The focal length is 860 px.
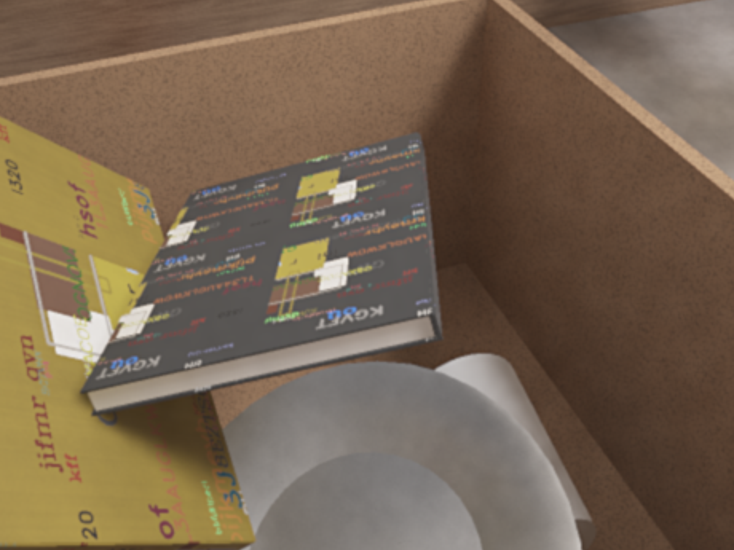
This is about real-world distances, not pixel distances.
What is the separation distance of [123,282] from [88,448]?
0.328 ft

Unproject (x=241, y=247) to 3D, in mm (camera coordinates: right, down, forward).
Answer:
(-60, -13, 408)

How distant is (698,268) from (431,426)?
15.8 cm

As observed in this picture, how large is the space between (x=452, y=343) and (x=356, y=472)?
15.9 cm

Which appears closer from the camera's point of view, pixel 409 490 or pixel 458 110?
pixel 409 490

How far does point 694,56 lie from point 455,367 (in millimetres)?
590

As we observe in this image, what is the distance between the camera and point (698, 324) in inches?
16.21

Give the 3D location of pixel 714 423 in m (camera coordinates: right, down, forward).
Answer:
(0.166, 0.071, 0.421)

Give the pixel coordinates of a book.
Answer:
(280,279)

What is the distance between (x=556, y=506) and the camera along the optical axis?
0.421 meters

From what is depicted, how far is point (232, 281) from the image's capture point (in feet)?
1.238

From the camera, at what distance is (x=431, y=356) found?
594 millimetres

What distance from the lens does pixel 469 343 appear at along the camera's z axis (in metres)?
0.603

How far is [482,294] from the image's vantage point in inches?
25.17

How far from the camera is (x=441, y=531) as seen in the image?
0.442 metres

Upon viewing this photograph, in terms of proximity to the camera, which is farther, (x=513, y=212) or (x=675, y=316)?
(x=513, y=212)

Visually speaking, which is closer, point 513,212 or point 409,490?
point 409,490

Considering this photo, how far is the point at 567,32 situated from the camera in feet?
3.142
